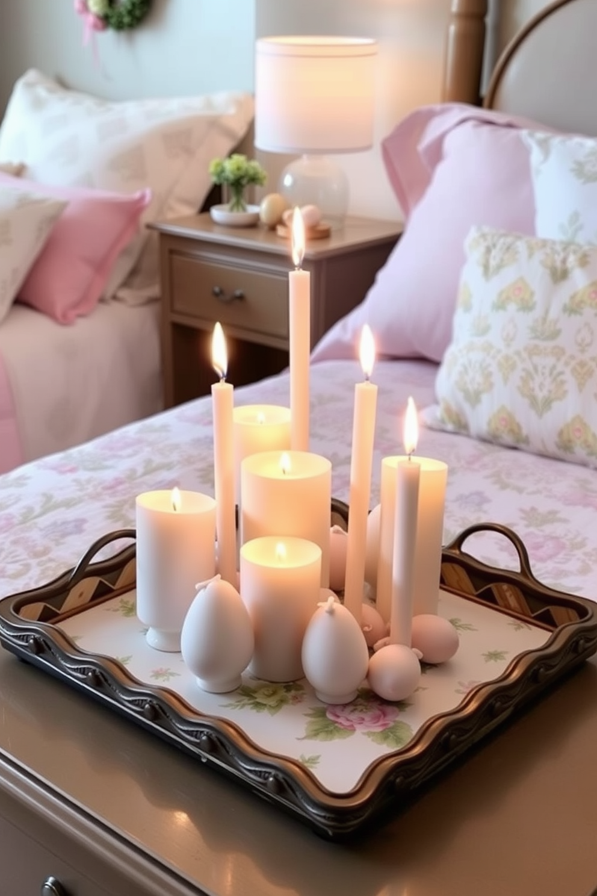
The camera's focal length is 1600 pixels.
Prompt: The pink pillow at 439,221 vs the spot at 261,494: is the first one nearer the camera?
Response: Nope

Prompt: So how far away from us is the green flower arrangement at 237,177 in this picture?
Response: 3.84 meters

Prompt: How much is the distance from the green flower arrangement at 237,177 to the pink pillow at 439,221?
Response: 0.78 meters

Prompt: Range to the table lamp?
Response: 3.56 meters

